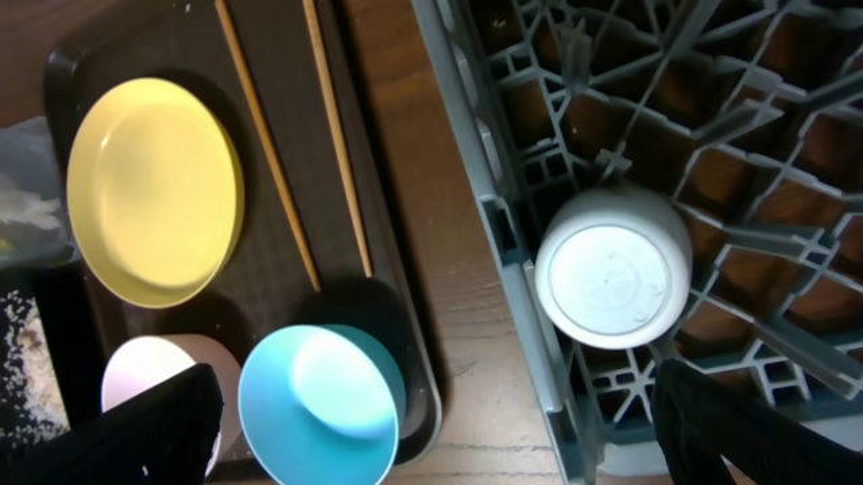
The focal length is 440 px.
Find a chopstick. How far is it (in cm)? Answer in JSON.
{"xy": [237, 58], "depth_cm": 33.1}
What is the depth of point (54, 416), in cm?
43.1
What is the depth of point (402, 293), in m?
0.304
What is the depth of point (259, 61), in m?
0.329
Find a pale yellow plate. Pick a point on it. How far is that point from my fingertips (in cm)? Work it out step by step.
Where the fingertips would meet: at (426, 401), depth ≈ 9.5 cm
Pale yellow plate: at (154, 167), depth ≈ 36.6 cm
Forward = object depth − fingertip depth = 36.6 − 9.5 = 27.1 cm
Right of the fingertips ≈ -23.0 cm
Down from the fingertips ≈ -9.6 cm
Distance = √(forward² + right² + down²) = √(27.1² + (-23.0)² + (-9.6)²) = 36.8 cm
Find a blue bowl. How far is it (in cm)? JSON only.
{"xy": [321, 384], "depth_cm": 32.8}
